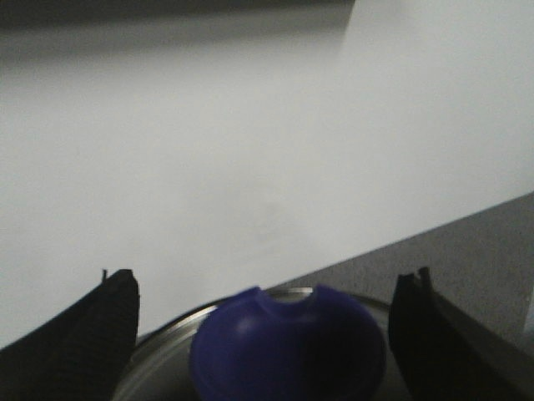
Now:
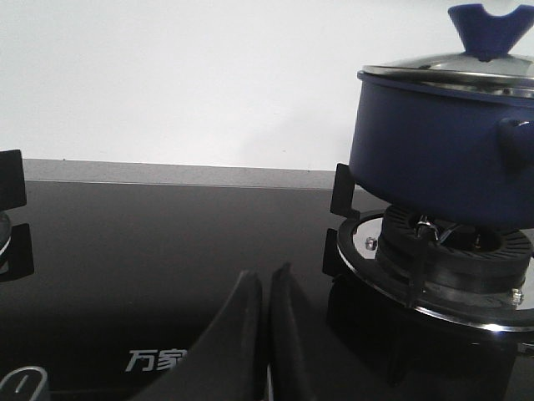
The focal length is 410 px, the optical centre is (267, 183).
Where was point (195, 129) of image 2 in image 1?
out of view
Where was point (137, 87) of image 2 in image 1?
out of view
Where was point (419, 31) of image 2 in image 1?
[234, 116]
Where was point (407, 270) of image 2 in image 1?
out of view
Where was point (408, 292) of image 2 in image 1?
out of view
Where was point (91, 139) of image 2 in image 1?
out of view
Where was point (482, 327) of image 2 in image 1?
out of view
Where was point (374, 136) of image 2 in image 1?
out of view
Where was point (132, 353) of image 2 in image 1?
out of view
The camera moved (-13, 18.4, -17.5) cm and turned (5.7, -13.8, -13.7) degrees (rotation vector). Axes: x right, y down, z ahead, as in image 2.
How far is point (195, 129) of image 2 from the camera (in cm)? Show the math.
In image 1: out of view, so can't triangulate
Estimated depth ≈ 54.9 cm
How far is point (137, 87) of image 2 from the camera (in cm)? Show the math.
In image 1: out of view, so can't triangulate
Estimated depth ≈ 52.0 cm
